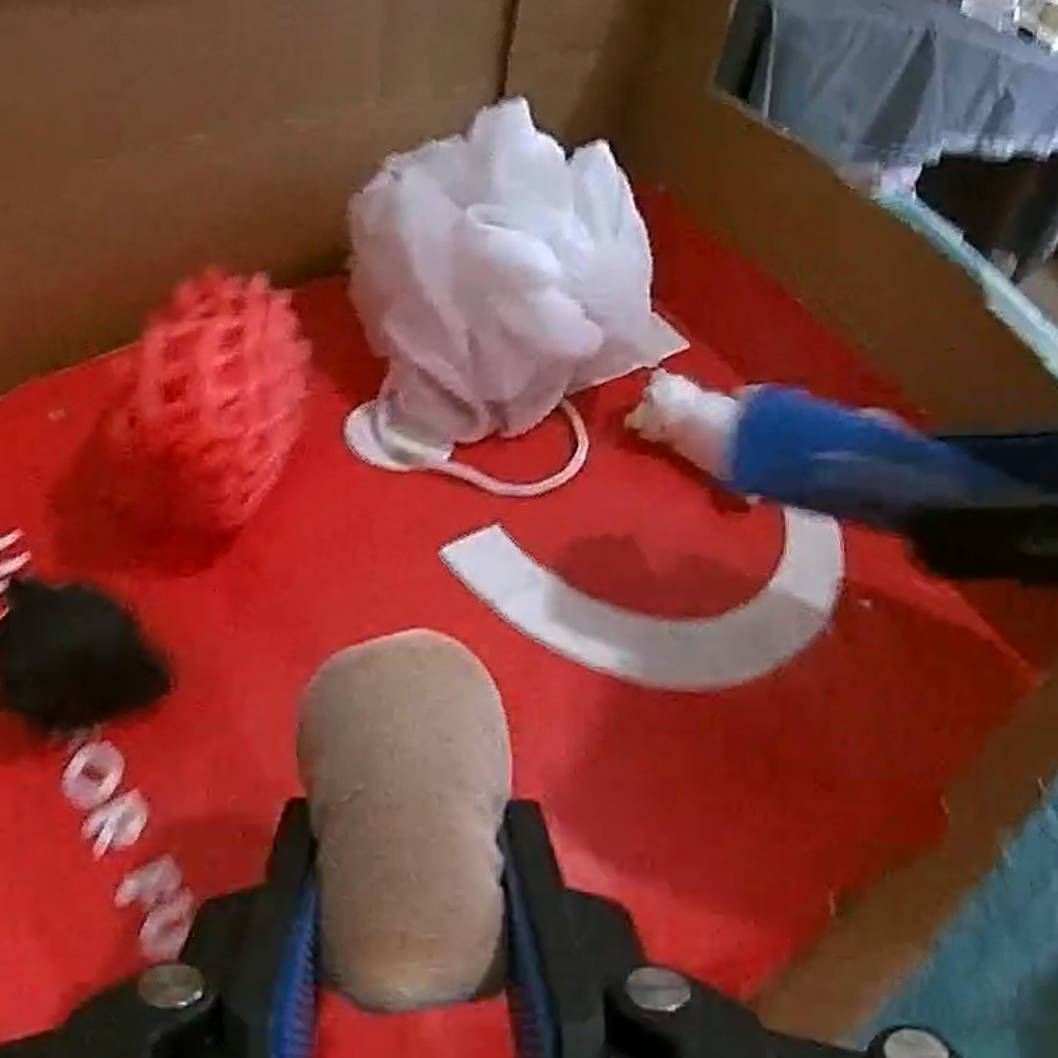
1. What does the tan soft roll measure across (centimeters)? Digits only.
2.4
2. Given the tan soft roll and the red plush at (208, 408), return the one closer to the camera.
tan soft roll
